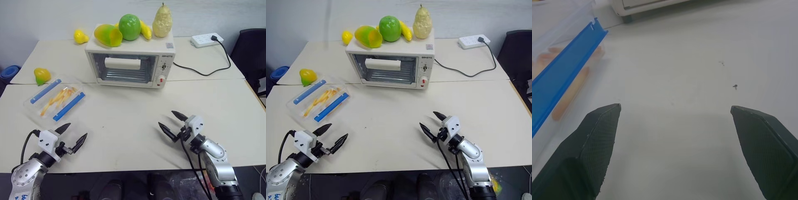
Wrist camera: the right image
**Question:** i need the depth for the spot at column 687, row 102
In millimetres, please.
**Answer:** 145 millimetres

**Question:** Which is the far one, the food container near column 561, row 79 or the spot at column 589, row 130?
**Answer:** the food container near column 561, row 79

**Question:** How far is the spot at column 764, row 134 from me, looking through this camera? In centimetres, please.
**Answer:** 7.0 centimetres

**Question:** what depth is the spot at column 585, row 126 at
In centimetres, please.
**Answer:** 6.8 centimetres

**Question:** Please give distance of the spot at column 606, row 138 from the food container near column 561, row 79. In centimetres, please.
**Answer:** 8.9 centimetres

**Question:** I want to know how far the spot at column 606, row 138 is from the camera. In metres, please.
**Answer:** 0.077 metres

